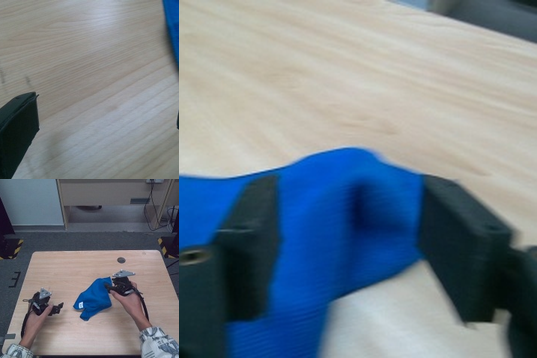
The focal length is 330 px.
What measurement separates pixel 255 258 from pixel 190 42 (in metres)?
0.333

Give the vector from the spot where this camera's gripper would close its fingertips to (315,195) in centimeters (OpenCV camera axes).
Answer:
(-2.2, 0.4, 8.0)

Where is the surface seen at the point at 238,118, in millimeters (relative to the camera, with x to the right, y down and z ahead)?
(-99, -50, 257)

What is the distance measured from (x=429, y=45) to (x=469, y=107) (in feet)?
0.307

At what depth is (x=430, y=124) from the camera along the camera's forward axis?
0.264 metres

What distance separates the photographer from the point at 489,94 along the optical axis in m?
0.290

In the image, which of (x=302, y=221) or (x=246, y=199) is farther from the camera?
(x=302, y=221)

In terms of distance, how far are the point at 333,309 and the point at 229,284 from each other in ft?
0.381

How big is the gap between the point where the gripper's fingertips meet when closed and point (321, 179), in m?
0.092

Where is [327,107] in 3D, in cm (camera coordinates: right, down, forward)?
(-2.6, -5.9, 26.9)

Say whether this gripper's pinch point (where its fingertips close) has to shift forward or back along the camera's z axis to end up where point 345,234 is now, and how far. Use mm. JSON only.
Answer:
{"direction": "forward", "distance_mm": 75}

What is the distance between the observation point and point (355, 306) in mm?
177

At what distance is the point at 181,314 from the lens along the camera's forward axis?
4.9cm

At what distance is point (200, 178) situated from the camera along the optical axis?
0.215 m

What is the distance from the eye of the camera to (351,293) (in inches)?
7.13

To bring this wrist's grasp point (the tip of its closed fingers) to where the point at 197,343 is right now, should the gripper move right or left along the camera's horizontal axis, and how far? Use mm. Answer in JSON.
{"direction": "left", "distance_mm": 19}

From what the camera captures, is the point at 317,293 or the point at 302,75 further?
the point at 302,75

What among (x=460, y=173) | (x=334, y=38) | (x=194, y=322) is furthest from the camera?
(x=334, y=38)

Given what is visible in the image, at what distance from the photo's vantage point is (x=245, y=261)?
70 millimetres

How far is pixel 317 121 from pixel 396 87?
0.080m

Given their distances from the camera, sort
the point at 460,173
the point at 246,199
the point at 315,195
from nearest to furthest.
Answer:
the point at 246,199, the point at 315,195, the point at 460,173

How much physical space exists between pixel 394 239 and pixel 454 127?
4.52 inches

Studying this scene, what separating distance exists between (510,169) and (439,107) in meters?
0.075

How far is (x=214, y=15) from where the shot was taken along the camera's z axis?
1.157ft

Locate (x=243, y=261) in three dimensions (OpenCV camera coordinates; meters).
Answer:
(-0.025, 0.018, 0.070)

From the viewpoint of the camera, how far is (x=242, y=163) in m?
0.230
